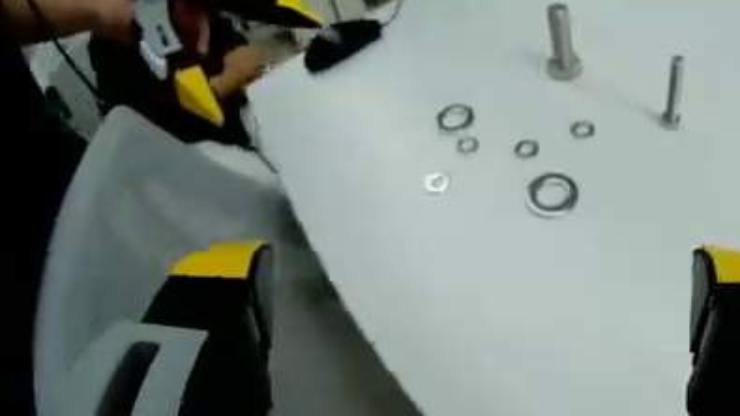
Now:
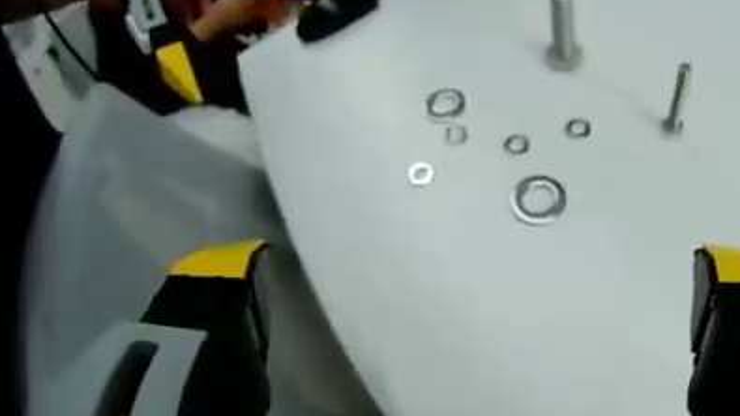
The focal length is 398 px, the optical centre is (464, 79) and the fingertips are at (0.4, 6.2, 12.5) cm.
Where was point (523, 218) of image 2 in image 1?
[538, 212]
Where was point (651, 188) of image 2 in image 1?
[654, 179]
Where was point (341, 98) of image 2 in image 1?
[354, 120]
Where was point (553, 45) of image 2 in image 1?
[553, 57]
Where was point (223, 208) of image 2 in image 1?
[244, 226]
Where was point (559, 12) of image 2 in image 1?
[557, 25]
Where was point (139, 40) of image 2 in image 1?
[155, 65]
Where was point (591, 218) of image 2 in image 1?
[599, 213]
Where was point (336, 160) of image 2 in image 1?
[353, 176]
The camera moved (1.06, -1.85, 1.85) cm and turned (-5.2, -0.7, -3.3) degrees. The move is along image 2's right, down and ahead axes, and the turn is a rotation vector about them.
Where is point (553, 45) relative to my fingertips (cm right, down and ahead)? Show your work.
In image 1: (553, 57)
Lens distortion: small
With the camera's turn undone = (553, 57) rotated by (5.2, 0.7, 3.3) degrees = (561, 26)
Disparity in y = 26 - 45 = -19 px
Pixels from centre = 26 - 79 = -53 px
Depth = (focal length * move down - pixels from centre * move ahead) / disparity = (398 * (-1.85) - (-53) * 1.85) / (-19) = (-736.3 - (-98.05)) / (-19) = -638.25 / (-19) = 33.6 cm
Right of the camera = (x - centre x) * depth / focal length = (553 - 464) * 33.6 / 398 = 7.5 cm
Down from the camera = (y - centre y) * depth / focal length = (45 - 79) * 33.6 / 398 = -2.9 cm
From the fingertips = (right, down, depth) - fingertips = (7.5, -2.9, 33.6) - (0.4, 6.2, 12.5) = (7.1, -9.1, 21.1) cm
If I closed now, would that point be between the fingertips? no
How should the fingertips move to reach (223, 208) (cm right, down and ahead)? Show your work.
In image 1: (244, 226)
Lens distortion: large, but it mostly cancels out here
With the camera's turn undone = (244, 226) rotated by (5.2, 0.7, 3.3) degrees = (249, 173)
Disparity in y = 173 - 208 = -35 px
Pixels from centre = 173 - 79 = 94 px
Depth = (focal length * move down - pixels from centre * move ahead) / disparity = (398 * (-1.85) - 94 * 1.85) / (-35) = (-736.3 - 173.9) / (-35) = -910.2 / (-35) = 26.0 cm
Right of the camera ~ -19.0 cm
Down from the camera ~ 10.2 cm
From the fingertips = (right, down, depth) - fingertips = (-19.0, 10.2, 26.0) - (0.4, 6.2, 12.5) = (-19.4, 4.0, 13.5) cm
If I closed now, would that point be between the fingertips? no
